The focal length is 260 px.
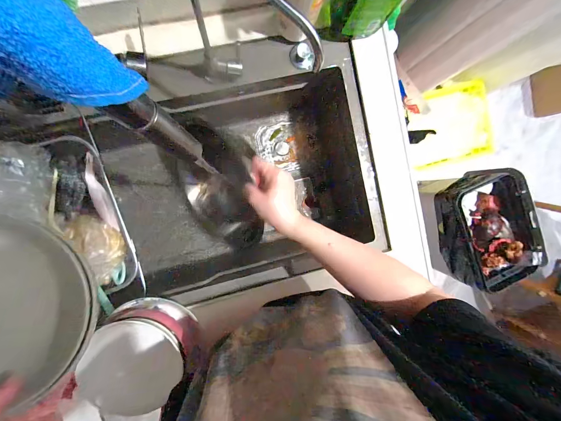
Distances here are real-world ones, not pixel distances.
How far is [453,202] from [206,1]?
2.178ft

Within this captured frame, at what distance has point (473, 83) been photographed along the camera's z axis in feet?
3.77

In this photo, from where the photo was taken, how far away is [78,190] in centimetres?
48.5

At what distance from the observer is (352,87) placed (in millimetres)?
493

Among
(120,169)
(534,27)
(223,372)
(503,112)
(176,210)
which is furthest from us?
(503,112)

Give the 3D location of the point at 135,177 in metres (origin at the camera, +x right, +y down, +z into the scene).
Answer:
(-0.349, -0.079, 0.613)

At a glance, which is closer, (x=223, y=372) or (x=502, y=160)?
(x=223, y=372)

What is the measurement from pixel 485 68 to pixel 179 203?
1439mm

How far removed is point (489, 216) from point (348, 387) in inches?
26.29

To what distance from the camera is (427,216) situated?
2.780 ft

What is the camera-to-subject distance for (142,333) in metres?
0.43

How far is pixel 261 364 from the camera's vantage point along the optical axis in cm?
28.7

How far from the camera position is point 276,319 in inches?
14.50

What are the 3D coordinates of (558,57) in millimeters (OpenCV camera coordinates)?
(1109, -613, 1020)

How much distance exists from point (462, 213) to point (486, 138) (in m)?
0.83

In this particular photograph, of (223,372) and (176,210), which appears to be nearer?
(223,372)

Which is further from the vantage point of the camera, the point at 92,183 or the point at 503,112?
the point at 503,112

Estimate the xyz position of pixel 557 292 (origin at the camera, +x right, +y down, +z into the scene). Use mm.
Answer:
(1114, 329, 1027)

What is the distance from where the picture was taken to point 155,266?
64.8 centimetres

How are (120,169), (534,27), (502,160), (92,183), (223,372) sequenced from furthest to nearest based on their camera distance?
(502,160) > (534,27) > (120,169) > (92,183) > (223,372)

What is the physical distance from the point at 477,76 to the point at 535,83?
0.31m

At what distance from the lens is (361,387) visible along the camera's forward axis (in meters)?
0.20

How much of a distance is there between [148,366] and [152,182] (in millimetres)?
405
